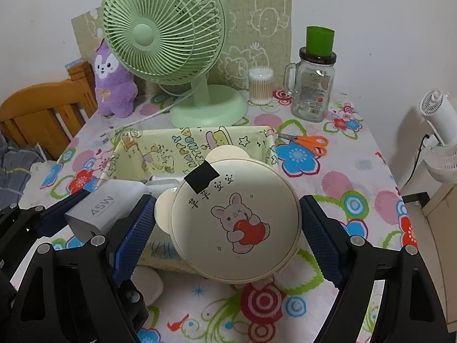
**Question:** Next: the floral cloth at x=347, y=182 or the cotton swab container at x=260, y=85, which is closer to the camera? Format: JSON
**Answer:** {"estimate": "floral cloth"}

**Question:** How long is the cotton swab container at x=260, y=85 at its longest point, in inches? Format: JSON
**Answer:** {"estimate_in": 3.4}

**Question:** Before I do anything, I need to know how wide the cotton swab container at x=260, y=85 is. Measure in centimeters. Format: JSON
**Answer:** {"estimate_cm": 5.1}

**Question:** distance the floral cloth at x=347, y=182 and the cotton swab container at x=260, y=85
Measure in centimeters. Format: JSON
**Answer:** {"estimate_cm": 26.3}

